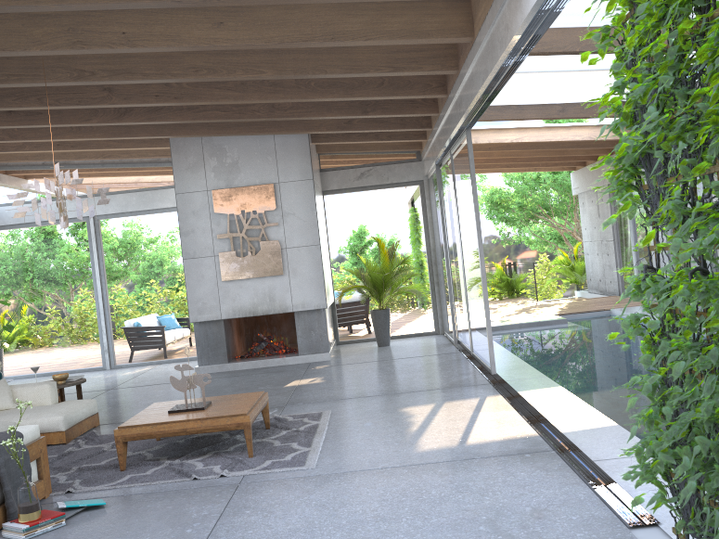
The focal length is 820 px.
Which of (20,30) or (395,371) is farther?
(395,371)

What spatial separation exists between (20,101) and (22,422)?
3.68m

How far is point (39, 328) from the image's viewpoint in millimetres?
14360

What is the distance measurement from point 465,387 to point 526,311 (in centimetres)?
854

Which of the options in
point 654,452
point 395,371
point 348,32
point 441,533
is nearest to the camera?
point 654,452

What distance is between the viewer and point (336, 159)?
1424 centimetres

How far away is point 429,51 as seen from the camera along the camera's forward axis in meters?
7.93

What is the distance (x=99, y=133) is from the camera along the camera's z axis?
1153 centimetres

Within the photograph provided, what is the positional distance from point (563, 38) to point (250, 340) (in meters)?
7.81

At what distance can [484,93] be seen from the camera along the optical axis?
7.07 m

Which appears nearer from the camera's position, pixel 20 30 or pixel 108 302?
pixel 20 30

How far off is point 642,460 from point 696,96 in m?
1.48

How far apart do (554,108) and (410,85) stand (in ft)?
14.7

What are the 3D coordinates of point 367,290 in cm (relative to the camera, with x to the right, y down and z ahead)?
(14, 36, 1367)

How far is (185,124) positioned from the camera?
37.8ft

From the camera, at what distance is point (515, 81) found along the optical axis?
11.0m

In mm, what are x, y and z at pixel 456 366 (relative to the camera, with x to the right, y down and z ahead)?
(1190, 1190, 10032)

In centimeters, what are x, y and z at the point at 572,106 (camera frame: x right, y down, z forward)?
(333, -255, 1282)

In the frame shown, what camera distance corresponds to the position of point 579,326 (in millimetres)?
13689

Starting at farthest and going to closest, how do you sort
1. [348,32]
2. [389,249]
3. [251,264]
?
[389,249] > [251,264] > [348,32]

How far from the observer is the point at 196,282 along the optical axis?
12.2 m

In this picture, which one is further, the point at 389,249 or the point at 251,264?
the point at 389,249

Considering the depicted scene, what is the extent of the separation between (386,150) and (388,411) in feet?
22.6
